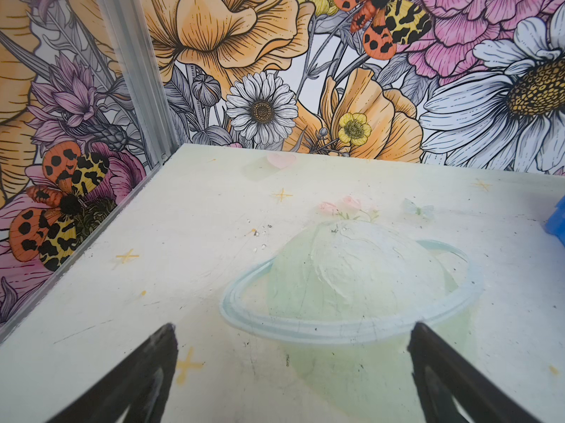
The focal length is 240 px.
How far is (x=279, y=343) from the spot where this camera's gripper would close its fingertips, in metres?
0.125

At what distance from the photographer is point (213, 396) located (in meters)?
0.182

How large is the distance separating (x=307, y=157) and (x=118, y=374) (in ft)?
1.316

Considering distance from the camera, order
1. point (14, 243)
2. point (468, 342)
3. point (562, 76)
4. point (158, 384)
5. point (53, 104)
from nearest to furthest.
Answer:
point (158, 384) → point (468, 342) → point (14, 243) → point (53, 104) → point (562, 76)

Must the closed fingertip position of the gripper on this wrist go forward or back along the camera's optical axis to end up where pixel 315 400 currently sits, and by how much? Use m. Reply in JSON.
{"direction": "forward", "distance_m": 0.082}

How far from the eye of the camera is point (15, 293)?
0.912 ft

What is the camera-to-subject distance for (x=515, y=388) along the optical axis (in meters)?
0.179

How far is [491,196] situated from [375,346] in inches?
12.37

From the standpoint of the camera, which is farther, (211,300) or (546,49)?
(546,49)

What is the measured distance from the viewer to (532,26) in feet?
0.981

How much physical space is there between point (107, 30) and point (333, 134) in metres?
0.375

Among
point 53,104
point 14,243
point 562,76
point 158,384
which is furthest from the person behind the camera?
point 562,76

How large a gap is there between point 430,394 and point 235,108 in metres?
0.454

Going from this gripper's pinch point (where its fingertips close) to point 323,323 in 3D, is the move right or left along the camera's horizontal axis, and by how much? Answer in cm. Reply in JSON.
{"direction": "right", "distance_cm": 3.4}

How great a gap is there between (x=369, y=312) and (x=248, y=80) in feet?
1.250

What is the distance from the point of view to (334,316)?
0.728ft

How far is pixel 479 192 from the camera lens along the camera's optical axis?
357mm

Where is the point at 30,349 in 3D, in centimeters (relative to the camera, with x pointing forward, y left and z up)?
(20.9, 20.4, -10.5)

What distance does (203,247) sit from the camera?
28.5 cm

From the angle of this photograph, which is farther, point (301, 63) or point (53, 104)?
point (301, 63)

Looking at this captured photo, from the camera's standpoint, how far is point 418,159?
1.444 feet

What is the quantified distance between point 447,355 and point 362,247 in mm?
210

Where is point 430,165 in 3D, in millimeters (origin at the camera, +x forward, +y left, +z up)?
(414, -269, 79)

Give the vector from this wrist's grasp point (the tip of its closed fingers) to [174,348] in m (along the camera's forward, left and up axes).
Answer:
(0.001, 0.046, -0.001)

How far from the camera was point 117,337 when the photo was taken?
0.214m

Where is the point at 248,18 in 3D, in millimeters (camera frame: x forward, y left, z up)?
(356, 51, 274)

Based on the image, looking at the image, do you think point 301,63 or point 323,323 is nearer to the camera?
point 323,323
